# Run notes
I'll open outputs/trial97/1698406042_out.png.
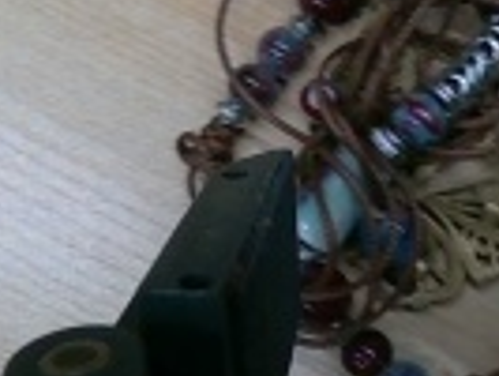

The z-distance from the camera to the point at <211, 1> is 13.8 cm.
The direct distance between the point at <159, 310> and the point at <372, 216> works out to 5.6 cm.
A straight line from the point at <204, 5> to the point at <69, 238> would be 4.4 cm long.
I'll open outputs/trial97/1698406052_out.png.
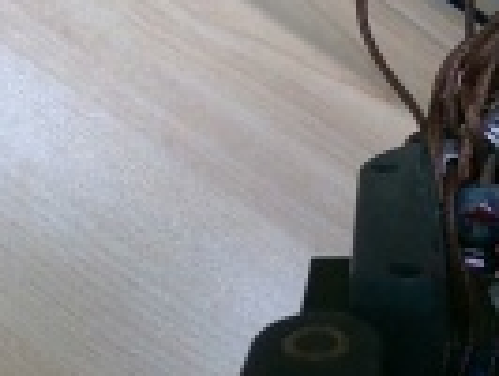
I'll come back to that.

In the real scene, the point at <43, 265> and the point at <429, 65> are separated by 10.9 cm, point to point.
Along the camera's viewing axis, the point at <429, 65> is 19.3 cm out.
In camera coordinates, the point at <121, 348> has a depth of 21.6 cm.
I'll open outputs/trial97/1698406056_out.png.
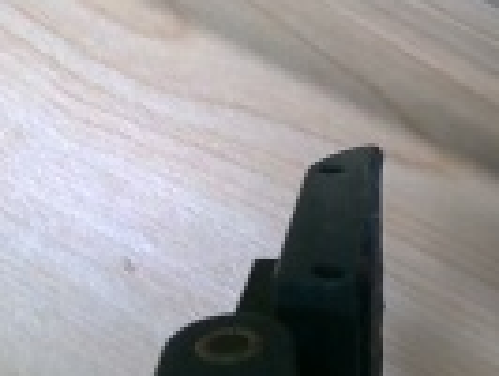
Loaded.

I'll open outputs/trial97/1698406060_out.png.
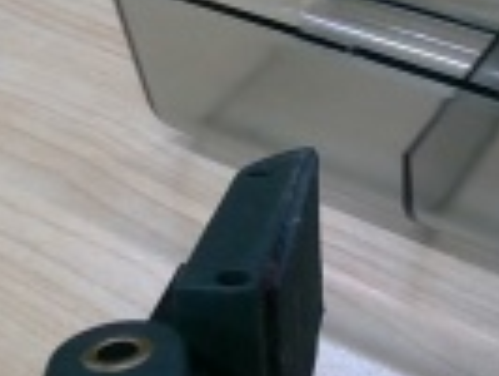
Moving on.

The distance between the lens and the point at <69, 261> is 16.7 cm.
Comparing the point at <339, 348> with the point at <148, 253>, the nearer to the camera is the point at <339, 348>.
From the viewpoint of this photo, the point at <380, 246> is 15.6 cm away.
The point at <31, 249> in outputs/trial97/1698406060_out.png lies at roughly 17.0 cm from the camera.
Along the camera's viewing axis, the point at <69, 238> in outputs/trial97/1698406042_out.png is 14.3 cm out.
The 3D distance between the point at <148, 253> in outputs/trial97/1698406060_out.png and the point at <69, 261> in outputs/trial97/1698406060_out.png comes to 1.5 cm.
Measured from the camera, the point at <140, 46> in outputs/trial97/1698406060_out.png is 16.2 cm away.
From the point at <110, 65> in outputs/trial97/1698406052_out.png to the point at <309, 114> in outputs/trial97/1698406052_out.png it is 5.1 cm.
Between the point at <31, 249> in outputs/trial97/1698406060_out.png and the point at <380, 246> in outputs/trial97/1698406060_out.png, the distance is 6.8 cm.
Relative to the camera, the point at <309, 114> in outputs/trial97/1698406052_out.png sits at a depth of 20.1 cm.
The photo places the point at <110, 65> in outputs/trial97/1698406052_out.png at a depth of 21.0 cm.
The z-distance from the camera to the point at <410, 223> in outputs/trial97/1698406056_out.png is 13.0 cm.
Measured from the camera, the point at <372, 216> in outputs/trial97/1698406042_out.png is 12.3 cm away.
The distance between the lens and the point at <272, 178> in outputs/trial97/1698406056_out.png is 13.6 cm.
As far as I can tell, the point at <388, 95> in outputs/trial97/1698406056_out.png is 13.0 cm from the camera.
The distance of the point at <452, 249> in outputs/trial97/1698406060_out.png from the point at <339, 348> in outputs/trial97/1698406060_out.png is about 3.0 cm.
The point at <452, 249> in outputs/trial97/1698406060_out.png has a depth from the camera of 15.3 cm.
